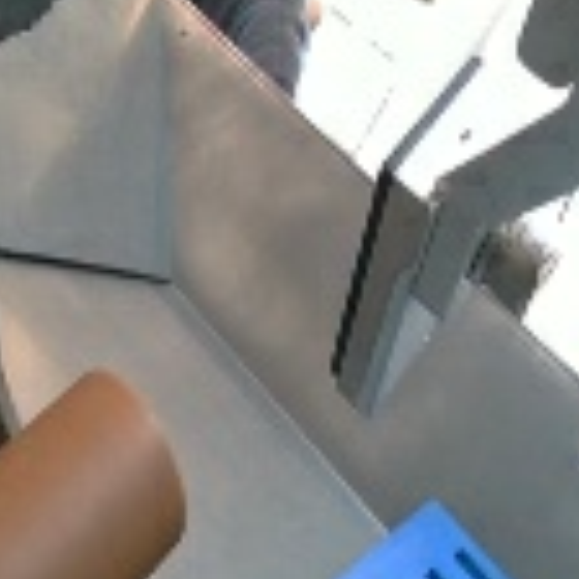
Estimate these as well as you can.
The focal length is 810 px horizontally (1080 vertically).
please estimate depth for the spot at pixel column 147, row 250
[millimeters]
Maybe 633 millimeters.
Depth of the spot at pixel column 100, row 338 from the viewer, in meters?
Depth: 0.487 meters.
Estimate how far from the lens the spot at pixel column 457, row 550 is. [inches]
It's about 19.4 inches away.
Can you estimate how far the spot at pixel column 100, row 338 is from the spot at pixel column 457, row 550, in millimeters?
Somewhere around 231 millimeters.
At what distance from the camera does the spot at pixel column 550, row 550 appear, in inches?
Roughly 23.1 inches.
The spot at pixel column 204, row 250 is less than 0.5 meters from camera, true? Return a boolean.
False
